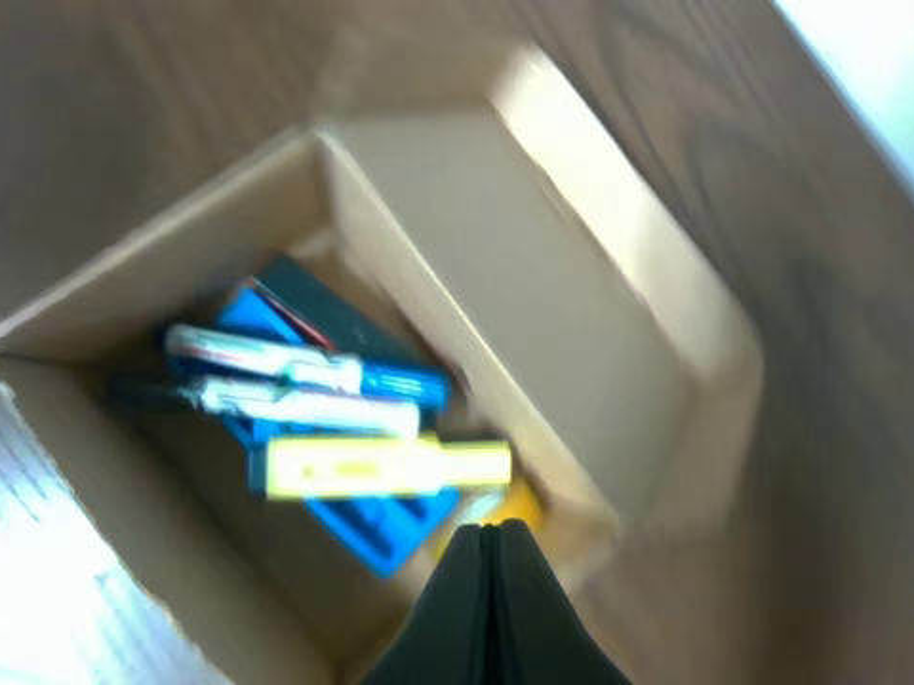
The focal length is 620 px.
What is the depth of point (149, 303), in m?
0.256
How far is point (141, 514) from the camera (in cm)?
23.2
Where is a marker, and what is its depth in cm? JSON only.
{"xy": [337, 371], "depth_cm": 27.3}
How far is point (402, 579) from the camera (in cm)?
30.9
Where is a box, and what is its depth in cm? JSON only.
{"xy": [456, 196], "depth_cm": 26.9}
